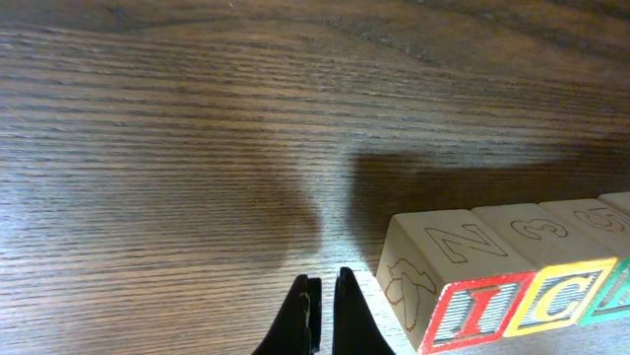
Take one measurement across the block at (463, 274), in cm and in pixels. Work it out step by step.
Actual size ~ 4.3 cm
Edges: (383, 289), (530, 263)
Size in the image = sqrt((530 - 383)**2 + (289 - 263)**2) = 149 px
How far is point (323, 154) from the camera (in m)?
0.09
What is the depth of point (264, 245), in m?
0.10
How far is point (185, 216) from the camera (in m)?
0.09
